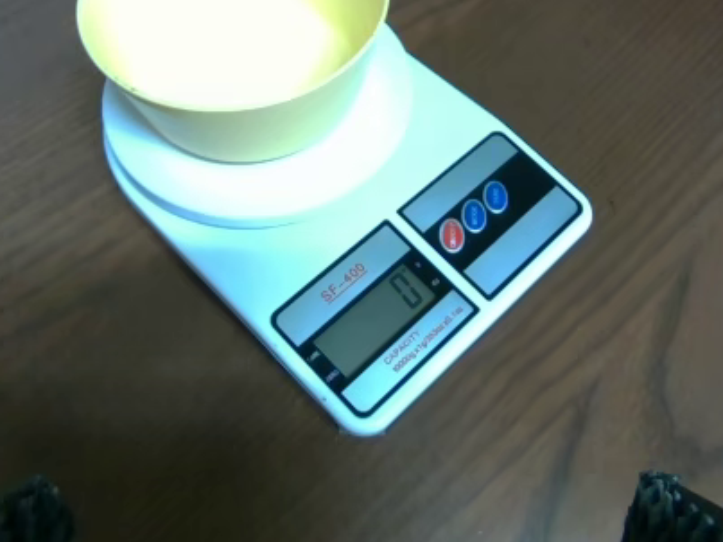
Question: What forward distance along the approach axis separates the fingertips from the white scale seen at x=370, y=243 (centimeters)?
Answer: 16.2

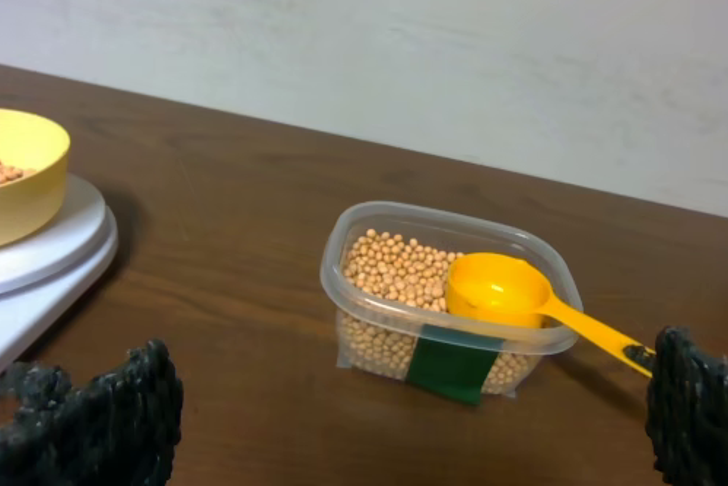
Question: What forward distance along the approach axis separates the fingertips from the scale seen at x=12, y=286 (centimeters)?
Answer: 14.8

